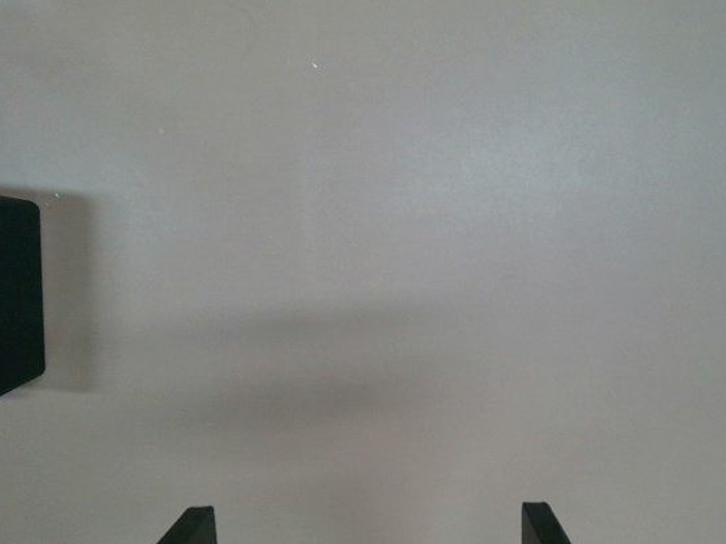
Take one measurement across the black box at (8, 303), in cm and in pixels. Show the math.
Real size ~ 22.2 cm
Edges: (8, 198), (8, 392)
Size in pixels = 392 - 198 = 194 px
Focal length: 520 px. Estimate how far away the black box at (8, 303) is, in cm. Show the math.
Distance = focal length * real size / size in pixels = 520 * 22.2 / 194 = 59.5 cm
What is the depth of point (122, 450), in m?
0.689
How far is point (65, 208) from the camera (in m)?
0.633
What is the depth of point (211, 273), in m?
0.639
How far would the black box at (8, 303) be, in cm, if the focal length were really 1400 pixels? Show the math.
Distance = focal length * real size / size in pixels = 1400 * 22.2 / 194 = 160.2 cm
